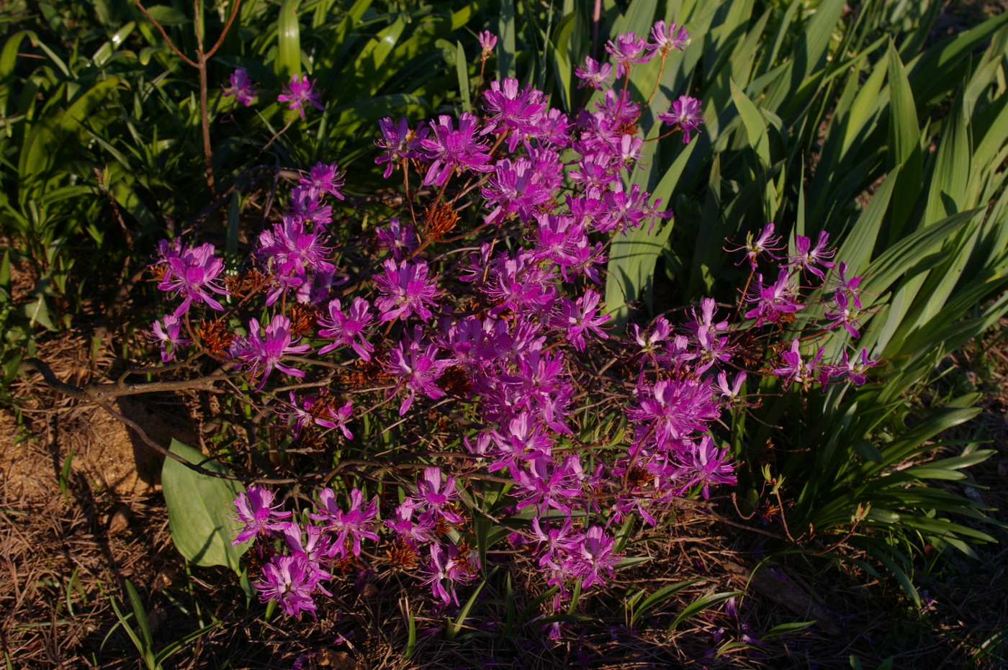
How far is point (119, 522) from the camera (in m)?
1.211
